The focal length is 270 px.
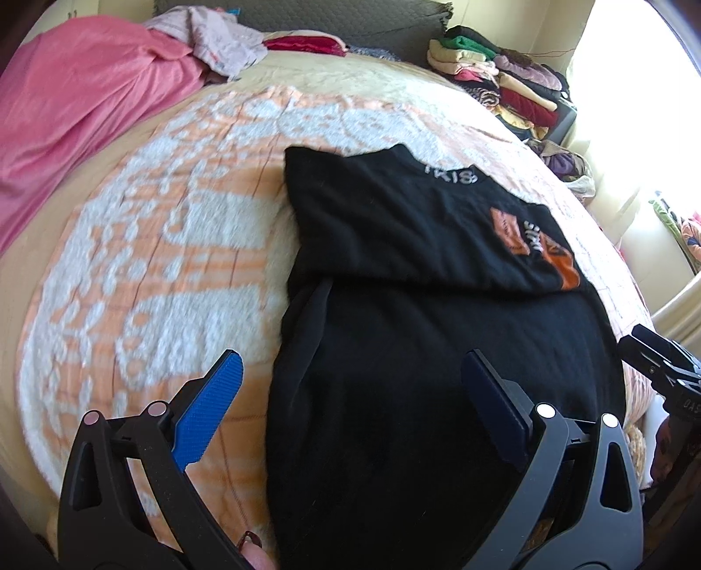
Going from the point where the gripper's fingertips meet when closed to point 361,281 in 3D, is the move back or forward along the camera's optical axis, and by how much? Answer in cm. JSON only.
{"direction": "forward", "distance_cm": 5.9}

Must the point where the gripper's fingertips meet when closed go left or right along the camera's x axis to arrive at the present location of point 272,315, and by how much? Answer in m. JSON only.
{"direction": "left", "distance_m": 0.052}

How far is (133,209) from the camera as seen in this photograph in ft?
0.673

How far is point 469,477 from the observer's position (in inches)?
4.84

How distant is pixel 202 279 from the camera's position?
0.592 feet

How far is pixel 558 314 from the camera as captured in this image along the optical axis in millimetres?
225

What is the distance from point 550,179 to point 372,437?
2.431 ft

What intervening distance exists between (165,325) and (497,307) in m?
0.259

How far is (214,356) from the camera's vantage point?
0.147 meters

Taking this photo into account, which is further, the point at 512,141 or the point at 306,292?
the point at 512,141

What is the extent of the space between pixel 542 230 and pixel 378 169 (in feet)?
0.842

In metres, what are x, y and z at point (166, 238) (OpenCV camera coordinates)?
(-0.160, -0.036, 0.195)

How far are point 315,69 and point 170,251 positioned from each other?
89.4 cm

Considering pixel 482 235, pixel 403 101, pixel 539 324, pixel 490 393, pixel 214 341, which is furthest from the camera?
pixel 403 101

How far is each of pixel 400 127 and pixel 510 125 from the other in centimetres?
144.7

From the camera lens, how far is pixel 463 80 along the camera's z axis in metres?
1.194

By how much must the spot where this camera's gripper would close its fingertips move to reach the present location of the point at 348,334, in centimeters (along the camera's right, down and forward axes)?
(-0.1, -0.1, 3.4)

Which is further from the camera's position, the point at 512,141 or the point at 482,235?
the point at 512,141

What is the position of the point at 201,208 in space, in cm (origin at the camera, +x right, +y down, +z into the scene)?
(-13.9, -6.8, 22.2)

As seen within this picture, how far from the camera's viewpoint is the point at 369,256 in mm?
192

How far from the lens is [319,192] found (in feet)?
0.734

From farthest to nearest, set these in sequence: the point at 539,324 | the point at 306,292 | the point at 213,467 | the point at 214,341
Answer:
the point at 539,324 > the point at 306,292 > the point at 214,341 > the point at 213,467

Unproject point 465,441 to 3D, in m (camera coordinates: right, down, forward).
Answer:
(0.071, 0.098, 0.133)

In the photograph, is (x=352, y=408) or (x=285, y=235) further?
(x=285, y=235)

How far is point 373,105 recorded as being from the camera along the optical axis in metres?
0.493

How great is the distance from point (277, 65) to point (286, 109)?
589mm

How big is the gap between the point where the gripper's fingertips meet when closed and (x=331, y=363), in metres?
0.021
